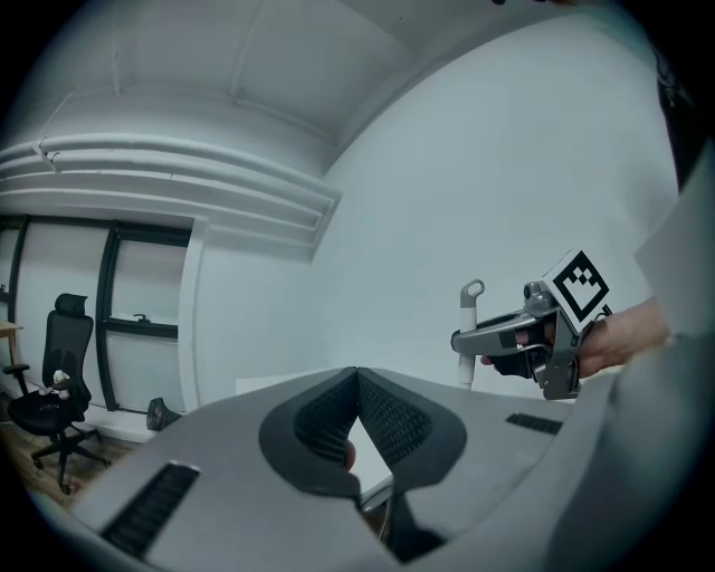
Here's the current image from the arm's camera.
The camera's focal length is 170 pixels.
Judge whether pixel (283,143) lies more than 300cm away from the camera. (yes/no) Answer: No.
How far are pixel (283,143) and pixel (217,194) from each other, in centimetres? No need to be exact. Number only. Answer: 87
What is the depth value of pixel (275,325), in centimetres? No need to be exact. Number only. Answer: 135
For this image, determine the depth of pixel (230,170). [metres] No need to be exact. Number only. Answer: 0.88
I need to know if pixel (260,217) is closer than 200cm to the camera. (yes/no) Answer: Yes.
